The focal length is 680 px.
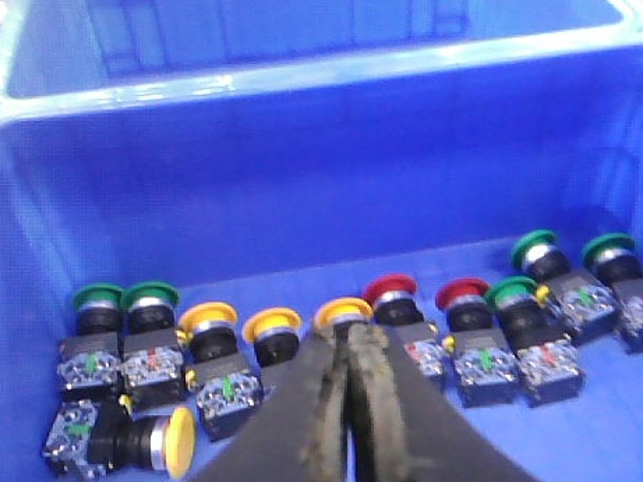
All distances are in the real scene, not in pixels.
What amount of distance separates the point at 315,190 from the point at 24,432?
0.720 feet

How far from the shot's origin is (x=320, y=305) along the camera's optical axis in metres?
0.483

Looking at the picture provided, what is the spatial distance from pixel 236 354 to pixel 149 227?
4.09 inches

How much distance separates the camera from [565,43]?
42.3 cm

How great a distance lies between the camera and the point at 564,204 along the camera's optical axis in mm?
504

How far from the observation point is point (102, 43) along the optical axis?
2.263 ft

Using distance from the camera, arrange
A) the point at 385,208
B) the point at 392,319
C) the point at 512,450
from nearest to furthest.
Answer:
1. the point at 512,450
2. the point at 392,319
3. the point at 385,208

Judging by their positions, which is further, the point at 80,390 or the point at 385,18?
the point at 385,18

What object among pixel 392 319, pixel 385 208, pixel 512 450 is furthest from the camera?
pixel 385 208

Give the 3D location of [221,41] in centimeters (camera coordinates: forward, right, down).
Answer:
(71.4, -10.5, -20.9)

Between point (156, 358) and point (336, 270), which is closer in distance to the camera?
point (156, 358)

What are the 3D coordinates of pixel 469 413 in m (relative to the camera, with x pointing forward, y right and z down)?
(0.421, 0.091, 0.105)

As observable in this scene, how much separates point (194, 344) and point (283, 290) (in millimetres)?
86

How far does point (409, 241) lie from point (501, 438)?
0.157 meters

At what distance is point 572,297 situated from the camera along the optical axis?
1.452ft

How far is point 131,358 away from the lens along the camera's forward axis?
423mm

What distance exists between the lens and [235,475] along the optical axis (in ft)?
0.232

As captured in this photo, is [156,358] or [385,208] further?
[385,208]

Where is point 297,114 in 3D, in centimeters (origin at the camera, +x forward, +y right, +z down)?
(41.3, -1.4, -7.7)

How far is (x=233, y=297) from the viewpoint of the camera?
0.491 metres

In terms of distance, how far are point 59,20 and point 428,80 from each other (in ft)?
1.098

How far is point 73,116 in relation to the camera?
1.285ft

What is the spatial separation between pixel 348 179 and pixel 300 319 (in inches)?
3.85
